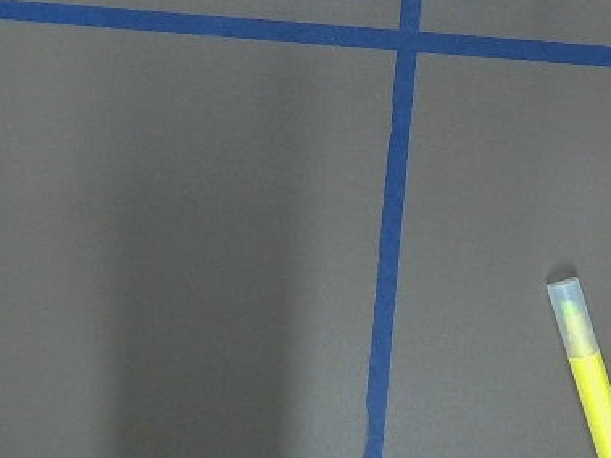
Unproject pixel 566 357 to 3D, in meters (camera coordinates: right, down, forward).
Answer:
(0.127, 0.063, 0.357)

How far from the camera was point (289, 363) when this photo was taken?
0.372 meters

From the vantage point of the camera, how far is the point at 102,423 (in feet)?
1.259

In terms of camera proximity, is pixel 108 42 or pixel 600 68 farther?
pixel 108 42

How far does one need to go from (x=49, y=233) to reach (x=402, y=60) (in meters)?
0.195

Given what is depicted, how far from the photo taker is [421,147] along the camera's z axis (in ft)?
1.180

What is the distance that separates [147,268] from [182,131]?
2.76 inches

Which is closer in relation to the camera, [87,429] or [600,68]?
[600,68]

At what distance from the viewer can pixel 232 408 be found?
0.376 metres

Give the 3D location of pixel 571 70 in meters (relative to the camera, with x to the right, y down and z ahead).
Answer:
(0.129, -0.077, 0.350)

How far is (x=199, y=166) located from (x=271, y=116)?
1.72 inches

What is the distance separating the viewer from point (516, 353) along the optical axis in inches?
14.15

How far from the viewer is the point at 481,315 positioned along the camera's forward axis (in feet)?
1.182

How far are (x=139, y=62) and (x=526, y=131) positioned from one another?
19.4 centimetres

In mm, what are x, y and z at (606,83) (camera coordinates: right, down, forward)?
(147, -71, 348)

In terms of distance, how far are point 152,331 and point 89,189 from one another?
7.7 cm

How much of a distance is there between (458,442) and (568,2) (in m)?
0.222

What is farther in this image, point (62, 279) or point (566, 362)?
point (62, 279)

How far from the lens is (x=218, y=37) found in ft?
1.208

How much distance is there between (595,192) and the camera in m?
0.351

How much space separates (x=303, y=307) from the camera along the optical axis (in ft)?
1.213
